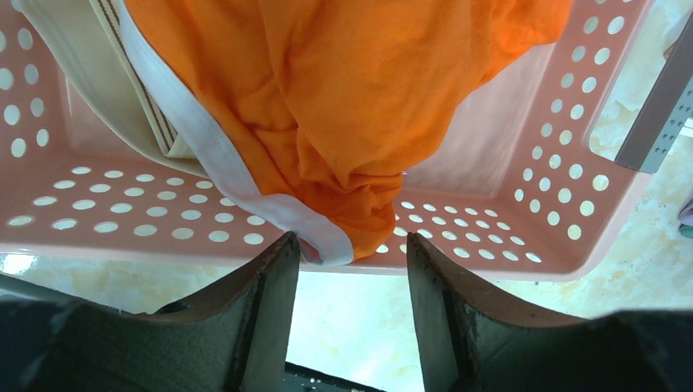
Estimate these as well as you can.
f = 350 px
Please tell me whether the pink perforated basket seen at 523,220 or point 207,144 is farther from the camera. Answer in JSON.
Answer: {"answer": "pink perforated basket seen at 523,220"}
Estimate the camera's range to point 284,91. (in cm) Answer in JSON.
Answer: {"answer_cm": 14.2}
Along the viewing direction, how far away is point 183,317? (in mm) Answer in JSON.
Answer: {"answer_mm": 62}
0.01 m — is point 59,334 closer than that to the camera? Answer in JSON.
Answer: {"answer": false}
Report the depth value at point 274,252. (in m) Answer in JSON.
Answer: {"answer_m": 0.117}
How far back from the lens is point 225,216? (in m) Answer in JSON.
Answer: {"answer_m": 0.170}
